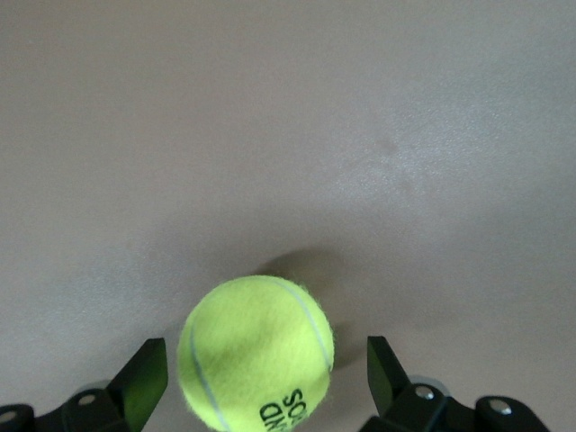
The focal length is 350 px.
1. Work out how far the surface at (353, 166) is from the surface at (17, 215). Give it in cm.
About 19.7 cm.
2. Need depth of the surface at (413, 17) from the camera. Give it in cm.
It's roughly 18.0 cm from the lens.
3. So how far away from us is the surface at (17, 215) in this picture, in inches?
Approximately 8.0 in.
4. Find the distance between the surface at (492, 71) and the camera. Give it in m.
Maybe 0.177 m.
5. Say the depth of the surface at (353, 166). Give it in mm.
Its depth is about 184 mm.
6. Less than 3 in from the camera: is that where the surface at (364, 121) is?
no
